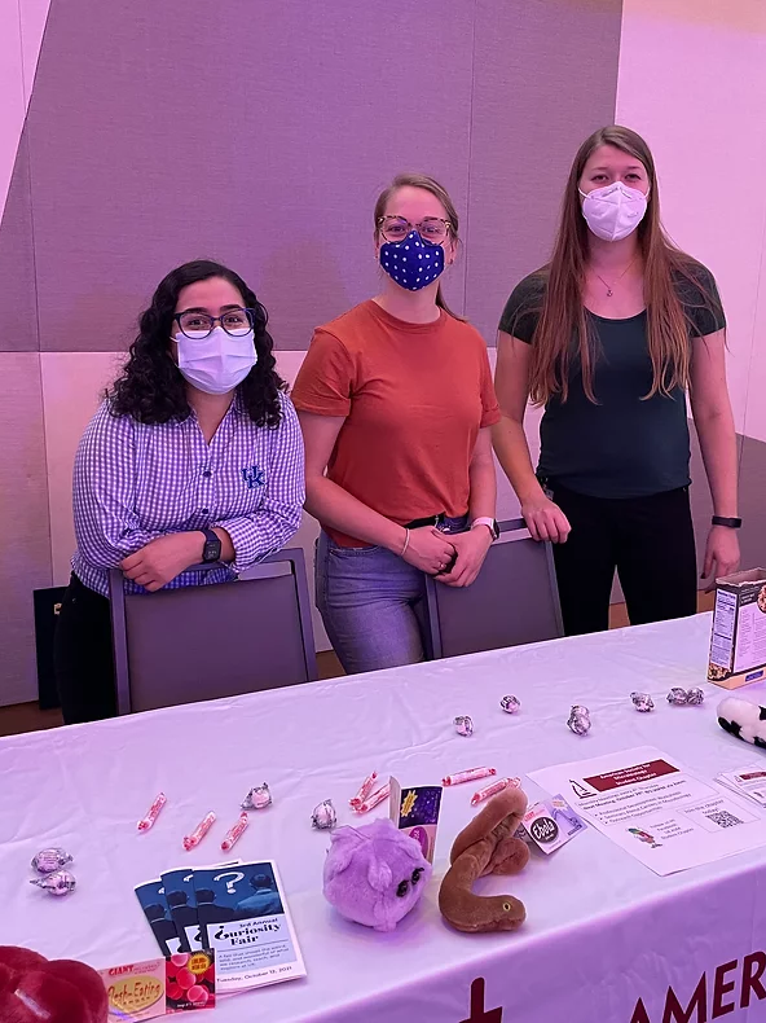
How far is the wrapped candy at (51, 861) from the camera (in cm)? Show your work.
Endpoints: (31, 869), (72, 856)
Physical size ≈ 4.6 cm
Size in the image = sqrt((72 - 31)^2 + (869 - 856)^2) = 43 px
Focal length ≈ 960 px
Distance = focal length * physical size / size in the image = 960 * 4.6 / 43 = 102.7 cm
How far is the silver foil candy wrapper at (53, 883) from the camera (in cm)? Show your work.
Endpoints: (33, 885), (72, 873)
Physical size ≈ 4.3 cm
Size in the image = sqrt((72 - 33)^2 + (885 - 873)^2) = 41 px
Distance = focal length * physical size / size in the image = 960 * 4.3 / 41 = 100.7 cm
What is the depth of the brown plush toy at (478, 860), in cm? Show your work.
Endpoints: (507, 787), (498, 932)
Physical size ≈ 15.5 cm
Size in the image = sqrt((507 - 498)^2 + (932 - 787)^2) = 145 px
Distance = focal length * physical size / size in the image = 960 * 15.5 / 145 = 102.6 cm
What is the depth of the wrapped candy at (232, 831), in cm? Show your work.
Endpoints: (248, 814), (221, 850)
Physical size ≈ 5.4 cm
Size in the image = sqrt((248 - 221)^2 + (850 - 814)^2) = 45 px
Distance = focal length * physical size / size in the image = 960 * 5.4 / 45 = 115.2 cm
